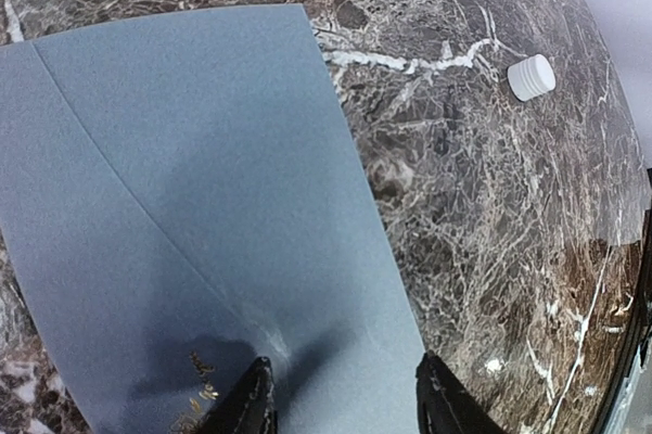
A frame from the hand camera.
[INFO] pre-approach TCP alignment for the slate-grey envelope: Left by 1.7 in, then up by 1.6 in.
